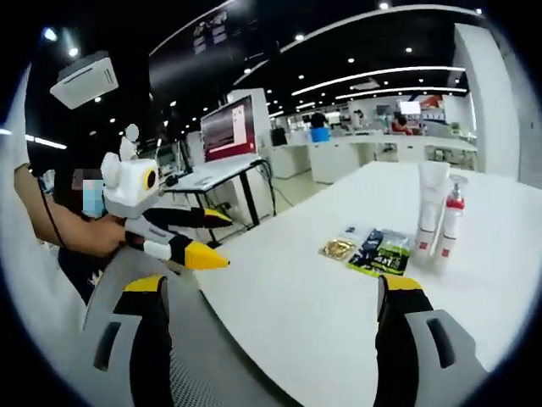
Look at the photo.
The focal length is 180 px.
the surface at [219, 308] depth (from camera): 27 centimetres.
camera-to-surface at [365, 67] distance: 323 centimetres.
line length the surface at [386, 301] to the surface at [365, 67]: 527 centimetres.
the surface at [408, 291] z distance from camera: 7 centimetres.
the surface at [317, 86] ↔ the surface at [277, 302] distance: 573 centimetres.
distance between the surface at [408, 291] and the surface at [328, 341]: 18 centimetres.
